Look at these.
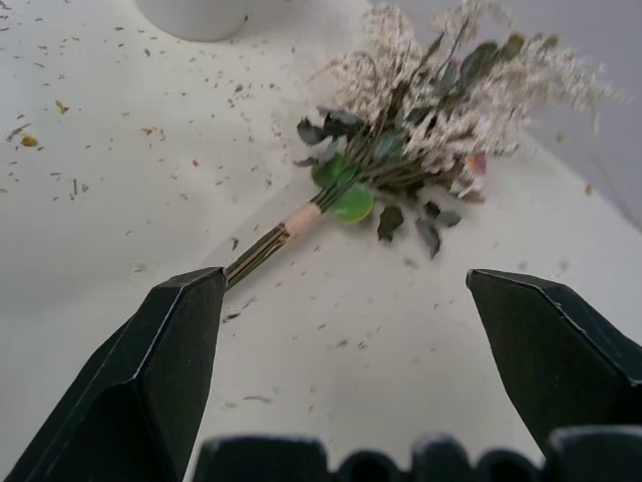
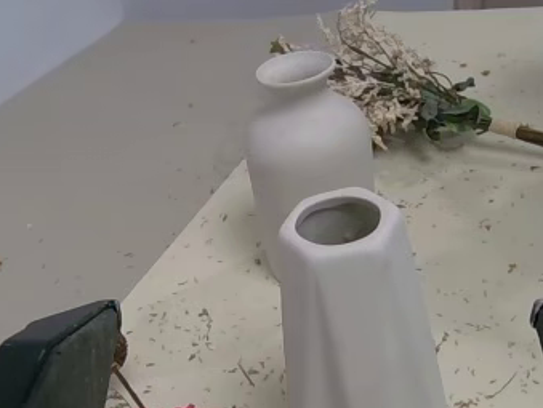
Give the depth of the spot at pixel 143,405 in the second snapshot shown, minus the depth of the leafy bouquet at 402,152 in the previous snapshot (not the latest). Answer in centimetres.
8.6 centimeters
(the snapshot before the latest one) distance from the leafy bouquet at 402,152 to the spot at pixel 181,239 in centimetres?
about 14.2 centimeters
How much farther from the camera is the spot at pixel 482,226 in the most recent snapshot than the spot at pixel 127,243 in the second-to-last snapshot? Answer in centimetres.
20.6 centimeters
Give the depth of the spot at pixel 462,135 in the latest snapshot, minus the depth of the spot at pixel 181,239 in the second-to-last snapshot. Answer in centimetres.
29.9 centimeters
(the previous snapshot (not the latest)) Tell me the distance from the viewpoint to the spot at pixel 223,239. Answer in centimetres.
about 23.4 centimeters
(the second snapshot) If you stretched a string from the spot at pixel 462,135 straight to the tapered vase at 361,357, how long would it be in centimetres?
about 34.7 centimeters
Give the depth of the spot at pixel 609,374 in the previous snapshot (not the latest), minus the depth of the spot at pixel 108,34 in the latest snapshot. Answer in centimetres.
-91.3 centimeters
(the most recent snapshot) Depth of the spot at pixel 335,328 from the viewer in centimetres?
about 21.3 centimeters
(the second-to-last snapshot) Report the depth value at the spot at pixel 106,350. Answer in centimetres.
about 6.4 centimeters
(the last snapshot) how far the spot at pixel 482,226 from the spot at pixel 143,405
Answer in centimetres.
about 24.6 centimeters
